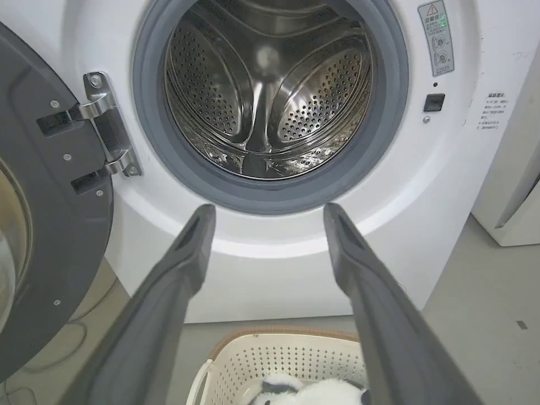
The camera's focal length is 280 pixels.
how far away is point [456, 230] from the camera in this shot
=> 0.451 m
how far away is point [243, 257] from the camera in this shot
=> 0.483 m
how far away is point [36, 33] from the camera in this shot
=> 0.275 m
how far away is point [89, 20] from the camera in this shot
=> 0.287 m
